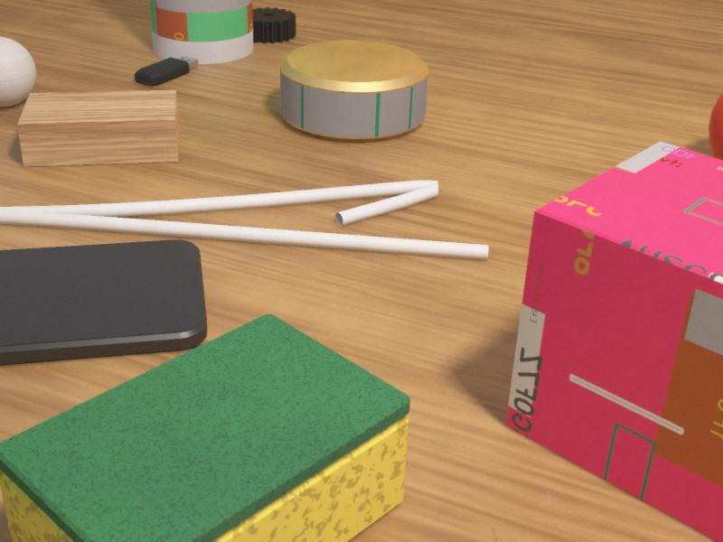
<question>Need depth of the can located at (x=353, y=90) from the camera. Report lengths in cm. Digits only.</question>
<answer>51.9</answer>
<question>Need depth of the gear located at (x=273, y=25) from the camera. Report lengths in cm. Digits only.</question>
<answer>68.6</answer>
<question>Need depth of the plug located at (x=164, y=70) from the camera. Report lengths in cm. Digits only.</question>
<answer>60.9</answer>
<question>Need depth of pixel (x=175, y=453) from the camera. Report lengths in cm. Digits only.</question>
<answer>25.0</answer>
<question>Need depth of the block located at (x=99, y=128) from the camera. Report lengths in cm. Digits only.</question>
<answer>49.1</answer>
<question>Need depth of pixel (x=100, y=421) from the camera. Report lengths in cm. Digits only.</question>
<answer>26.0</answer>
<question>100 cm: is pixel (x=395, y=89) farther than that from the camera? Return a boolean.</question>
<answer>False</answer>
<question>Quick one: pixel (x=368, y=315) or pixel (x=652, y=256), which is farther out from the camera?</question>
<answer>pixel (x=368, y=315)</answer>
